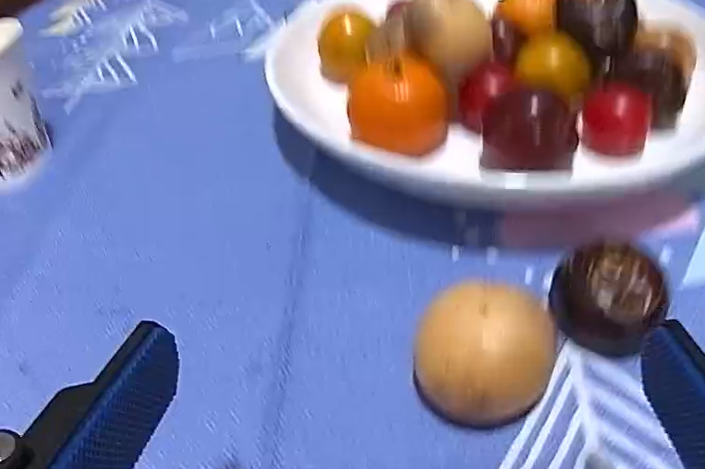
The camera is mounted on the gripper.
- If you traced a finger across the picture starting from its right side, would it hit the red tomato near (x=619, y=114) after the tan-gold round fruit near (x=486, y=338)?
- No
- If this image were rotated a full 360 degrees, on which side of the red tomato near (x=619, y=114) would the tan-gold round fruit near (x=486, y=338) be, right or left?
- Left
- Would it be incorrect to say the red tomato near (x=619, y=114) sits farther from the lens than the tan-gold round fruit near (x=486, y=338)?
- No
